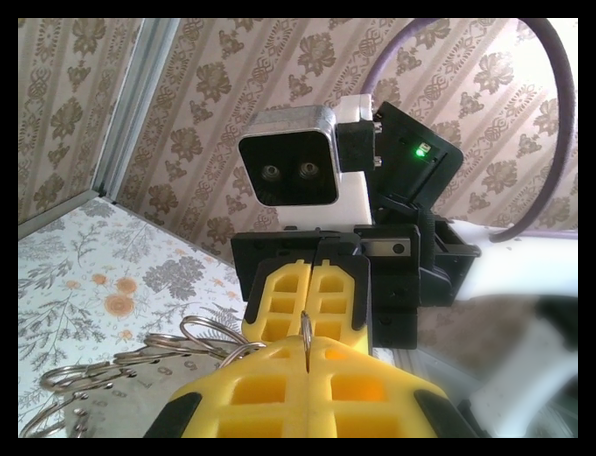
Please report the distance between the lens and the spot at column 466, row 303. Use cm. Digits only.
79.8

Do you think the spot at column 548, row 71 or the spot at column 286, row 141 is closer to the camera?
spot at column 286, row 141

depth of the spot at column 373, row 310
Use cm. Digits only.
18.5

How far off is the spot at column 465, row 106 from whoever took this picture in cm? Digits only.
61.6

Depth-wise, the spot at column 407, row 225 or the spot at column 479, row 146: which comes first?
spot at column 407, row 225

